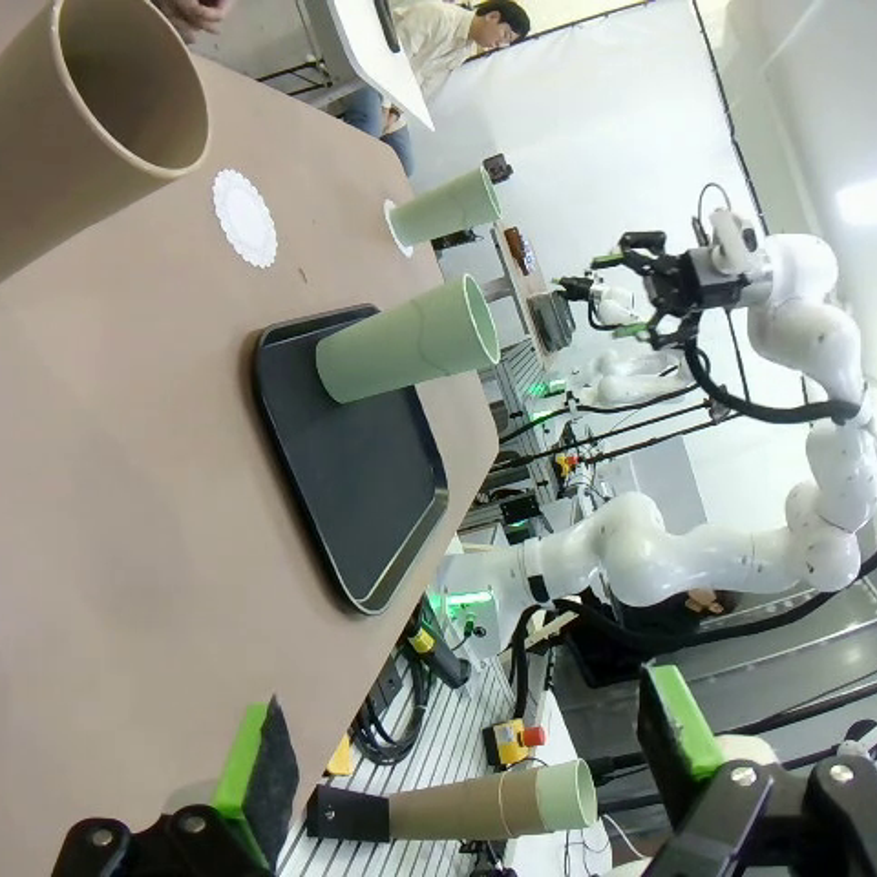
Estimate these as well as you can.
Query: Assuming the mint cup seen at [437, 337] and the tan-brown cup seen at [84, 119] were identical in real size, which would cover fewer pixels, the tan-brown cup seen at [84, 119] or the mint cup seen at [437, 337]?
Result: the mint cup
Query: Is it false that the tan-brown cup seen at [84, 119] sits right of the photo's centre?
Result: yes
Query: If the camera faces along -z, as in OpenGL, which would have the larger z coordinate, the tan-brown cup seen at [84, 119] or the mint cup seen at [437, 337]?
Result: the tan-brown cup
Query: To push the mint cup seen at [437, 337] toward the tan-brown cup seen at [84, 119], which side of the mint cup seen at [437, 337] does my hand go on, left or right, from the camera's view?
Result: right
